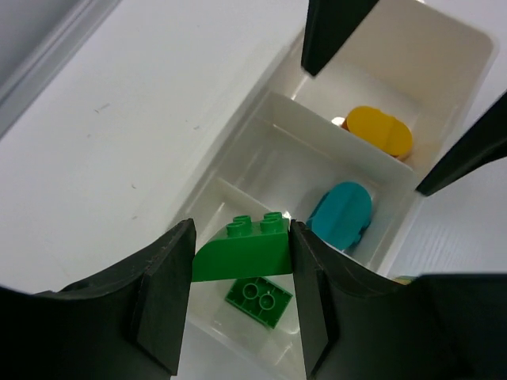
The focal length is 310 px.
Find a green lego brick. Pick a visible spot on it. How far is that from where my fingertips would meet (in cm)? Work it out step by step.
Where the fingertips would meet: at (242, 229), depth ≈ 14.9 cm
Green lego brick: at (256, 296), depth ≈ 25.5 cm
Forward = object depth - fingertip depth = 25.5 - 14.9 = 10.6 cm
Right of the fingertips ≈ 0.7 cm
Down from the fingertips ≈ 6.9 cm
Distance = sqrt(forward^2 + right^2 + down^2) = sqrt(10.6^2 + 0.7^2 + 6.9^2) = 12.7 cm
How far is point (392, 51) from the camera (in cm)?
29.5
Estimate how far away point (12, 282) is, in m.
0.28
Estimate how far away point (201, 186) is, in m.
0.22
